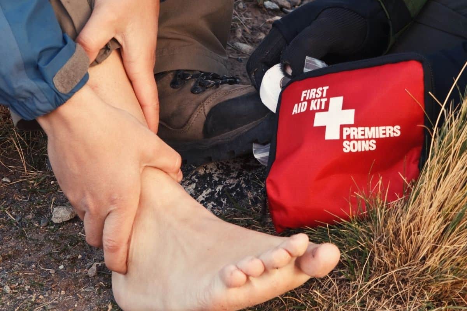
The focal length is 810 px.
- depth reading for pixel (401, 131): 81.0 cm.
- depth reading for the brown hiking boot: 96.9 cm.
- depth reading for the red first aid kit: 81.5 cm.
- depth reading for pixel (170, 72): 97.1 cm.
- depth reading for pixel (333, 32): 93.1 cm.
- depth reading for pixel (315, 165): 81.6 cm.
